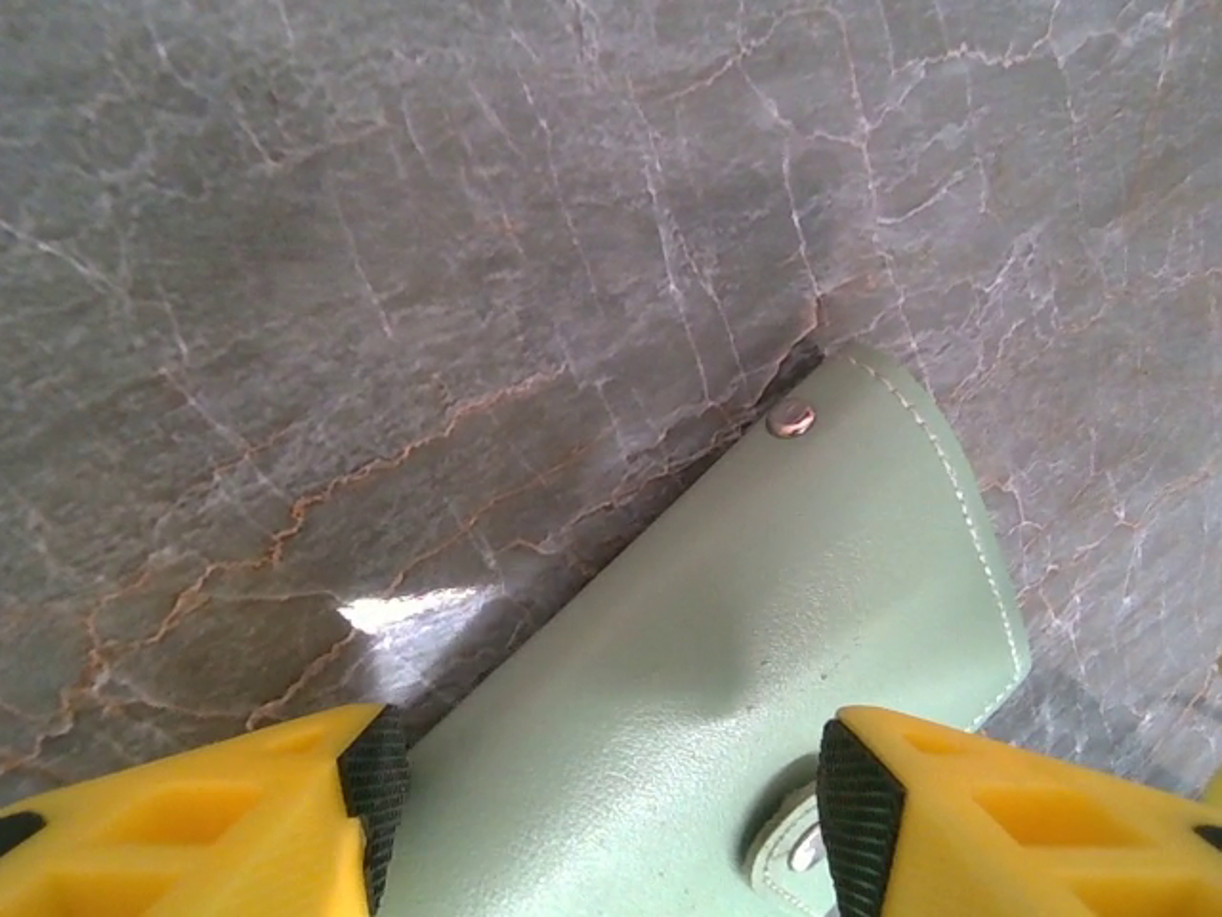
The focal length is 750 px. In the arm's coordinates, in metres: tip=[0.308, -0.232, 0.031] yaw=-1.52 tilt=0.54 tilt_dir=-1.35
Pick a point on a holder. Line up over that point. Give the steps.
Holder: at (726, 652)
Going straight down, the gripper lands at: (601, 726)
Error right in the image: about 0.017 m
Error up in the image: about 0.006 m
Image right, in the arm's axes = (cos(yaw), sin(yaw)) = (cos(-1.52), sin(-1.52)) = (0.051, -0.999)
Image up, in the arm's axes = (-sin(yaw), cos(yaw)) = (0.999, 0.051)
Move = error right * image right + error up * image up = 0.017 * (0.051, -0.999) + 0.006 * (0.999, 0.051) = (0.007, -0.017) m
New position = tip + move = (0.308, -0.232) + (0.007, -0.017) = (0.315, -0.249) m
Length of the move = sqrt(0.007^2 + (-0.017)^2) = 0.018 m
Lined up already (within 0.02 m)? 0.018 < 0.02, so yes
